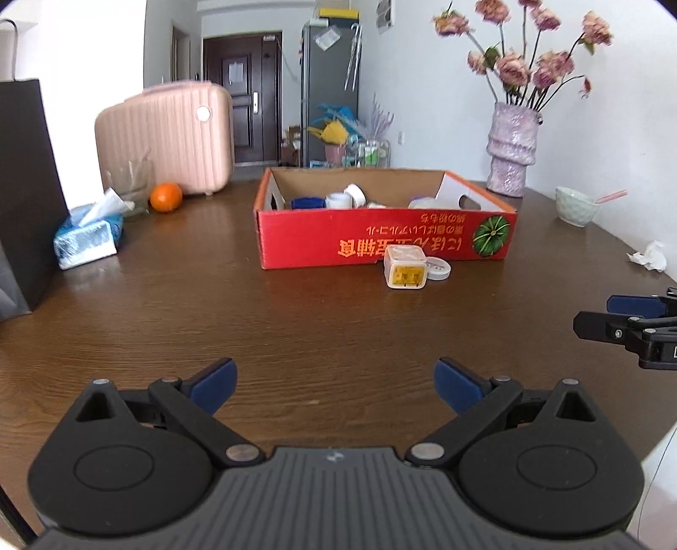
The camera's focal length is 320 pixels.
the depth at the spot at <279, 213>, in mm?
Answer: 315 millimetres
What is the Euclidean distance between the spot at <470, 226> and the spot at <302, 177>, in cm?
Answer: 29 centimetres
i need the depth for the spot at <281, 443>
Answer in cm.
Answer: 18 centimetres
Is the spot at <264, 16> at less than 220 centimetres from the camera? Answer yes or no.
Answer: no
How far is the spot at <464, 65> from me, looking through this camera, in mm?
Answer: 1077 millimetres
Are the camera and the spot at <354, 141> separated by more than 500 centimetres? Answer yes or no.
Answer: no
